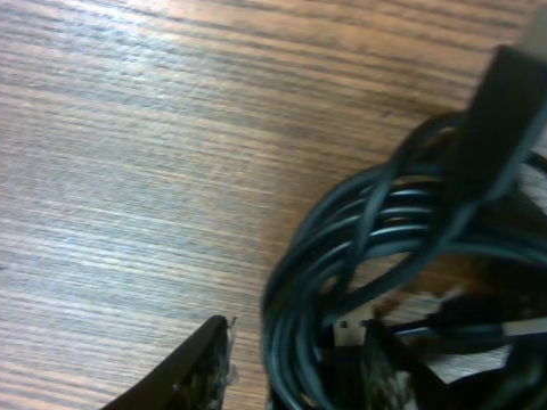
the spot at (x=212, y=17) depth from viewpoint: 9.2 cm
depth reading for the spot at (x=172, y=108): 10.0 cm
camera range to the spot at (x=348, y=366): 10.0 cm
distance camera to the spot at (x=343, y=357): 10.0 cm
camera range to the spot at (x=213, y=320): 9.0 cm
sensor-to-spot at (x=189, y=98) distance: 9.9 cm
